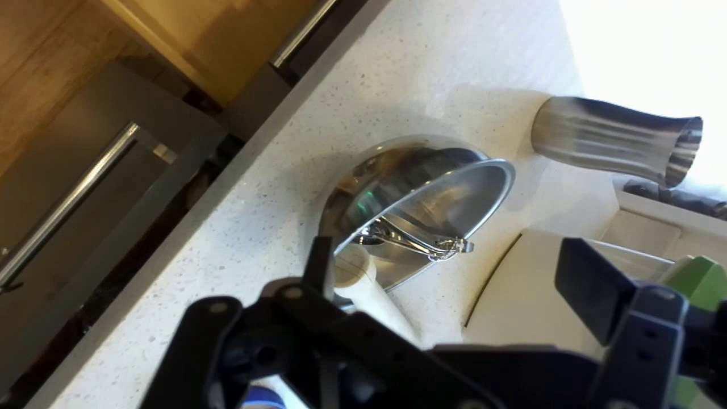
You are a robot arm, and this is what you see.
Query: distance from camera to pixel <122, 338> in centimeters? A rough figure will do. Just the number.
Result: 32
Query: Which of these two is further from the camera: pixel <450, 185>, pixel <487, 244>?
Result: pixel <487, 244>
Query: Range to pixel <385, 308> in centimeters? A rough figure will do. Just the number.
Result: 36
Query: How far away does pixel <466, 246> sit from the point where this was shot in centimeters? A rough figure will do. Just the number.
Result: 41
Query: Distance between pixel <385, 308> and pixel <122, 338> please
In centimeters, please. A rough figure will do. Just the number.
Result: 21
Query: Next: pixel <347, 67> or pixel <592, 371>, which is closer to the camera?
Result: pixel <592, 371>
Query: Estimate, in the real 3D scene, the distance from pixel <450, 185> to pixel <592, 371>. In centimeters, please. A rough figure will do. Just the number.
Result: 30
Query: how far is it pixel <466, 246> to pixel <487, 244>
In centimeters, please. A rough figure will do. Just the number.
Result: 17
